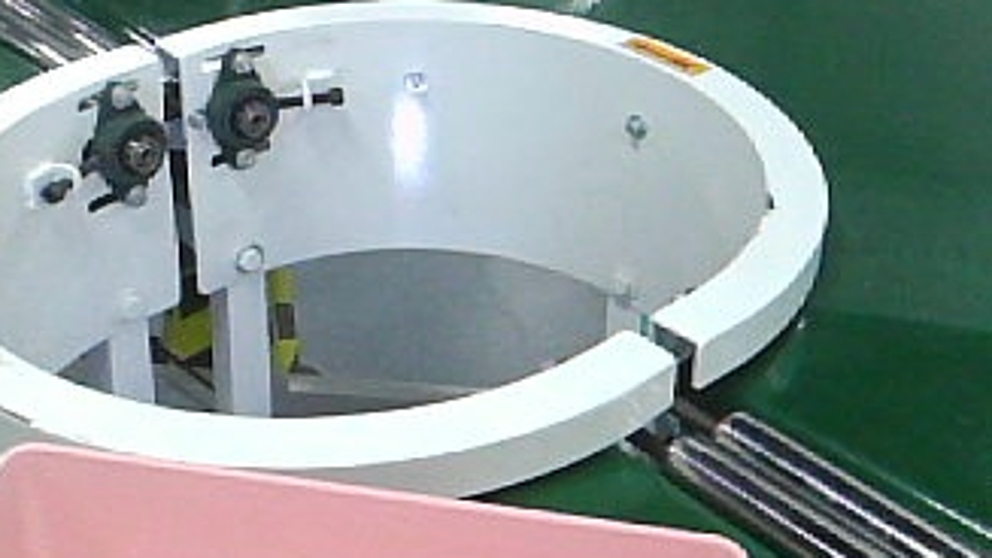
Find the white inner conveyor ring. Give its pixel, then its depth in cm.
(414, 238), 135.6 cm
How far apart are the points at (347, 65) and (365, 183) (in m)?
0.117
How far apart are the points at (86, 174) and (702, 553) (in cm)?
67.1
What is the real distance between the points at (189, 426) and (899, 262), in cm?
49.7
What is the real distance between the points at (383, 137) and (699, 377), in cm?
51.6
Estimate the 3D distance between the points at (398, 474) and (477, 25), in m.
0.585
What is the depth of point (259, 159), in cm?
128.3
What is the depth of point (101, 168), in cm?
115.7
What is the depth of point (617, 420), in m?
0.795
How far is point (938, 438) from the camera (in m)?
0.836
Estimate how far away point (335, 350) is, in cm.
221.7
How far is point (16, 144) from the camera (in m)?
1.085
